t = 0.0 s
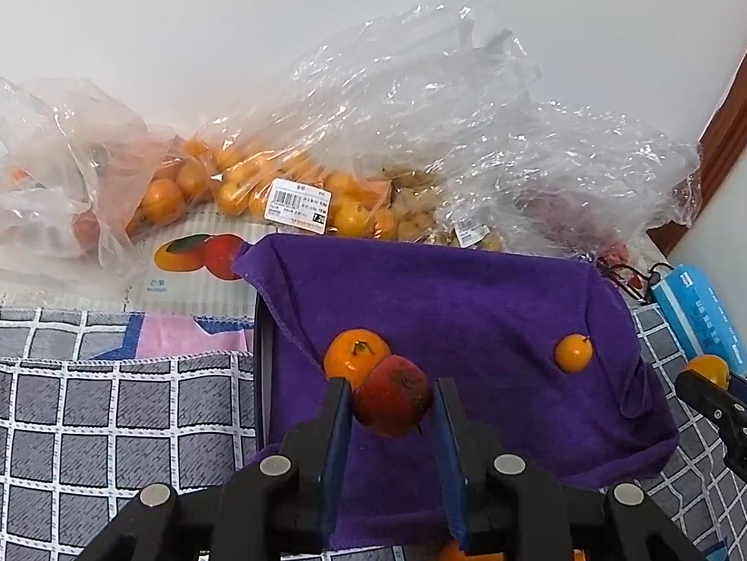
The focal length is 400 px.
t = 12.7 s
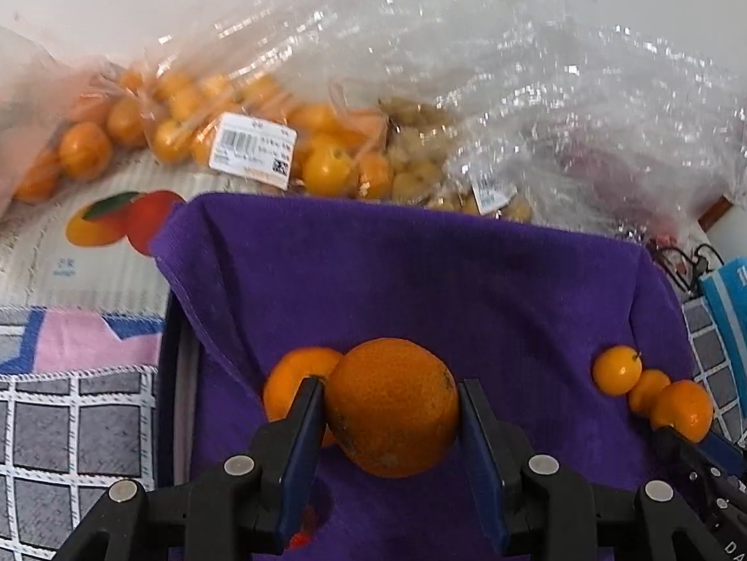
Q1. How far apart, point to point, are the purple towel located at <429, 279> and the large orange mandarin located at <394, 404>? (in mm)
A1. 140 millimetres.

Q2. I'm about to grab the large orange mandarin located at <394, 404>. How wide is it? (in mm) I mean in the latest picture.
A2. 36 millimetres.

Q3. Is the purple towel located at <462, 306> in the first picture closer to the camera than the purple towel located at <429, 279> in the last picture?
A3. No.

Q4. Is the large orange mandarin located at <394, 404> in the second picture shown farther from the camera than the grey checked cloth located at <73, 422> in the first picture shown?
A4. No.

